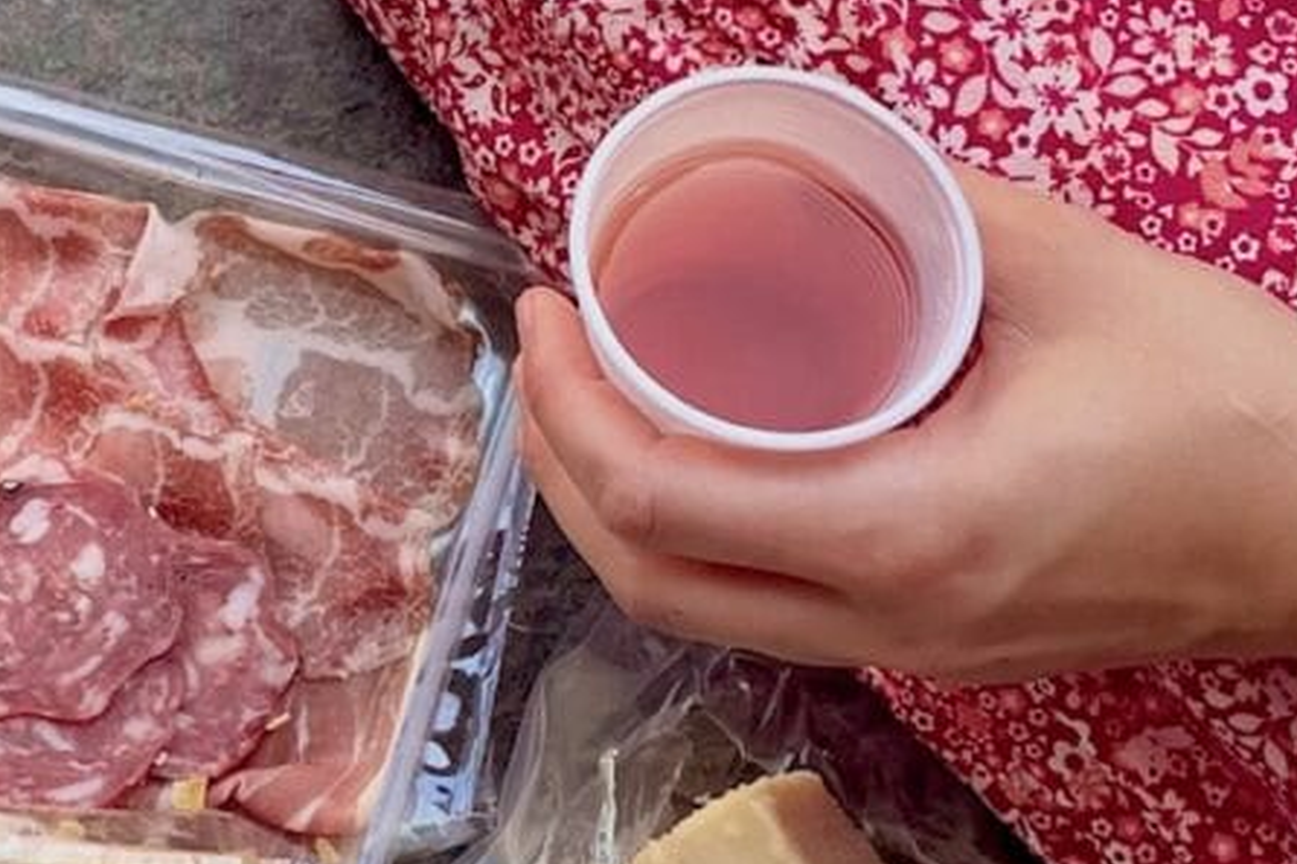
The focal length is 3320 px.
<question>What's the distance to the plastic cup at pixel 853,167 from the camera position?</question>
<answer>54.9 cm.</answer>
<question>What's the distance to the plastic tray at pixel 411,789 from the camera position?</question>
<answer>72.1 cm.</answer>
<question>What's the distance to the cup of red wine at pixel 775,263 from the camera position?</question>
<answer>57.1 cm.</answer>
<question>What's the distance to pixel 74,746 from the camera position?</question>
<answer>69.7 cm.</answer>
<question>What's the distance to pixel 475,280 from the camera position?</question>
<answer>74.7 cm.</answer>
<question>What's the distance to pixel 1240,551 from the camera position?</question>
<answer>55.1 cm.</answer>
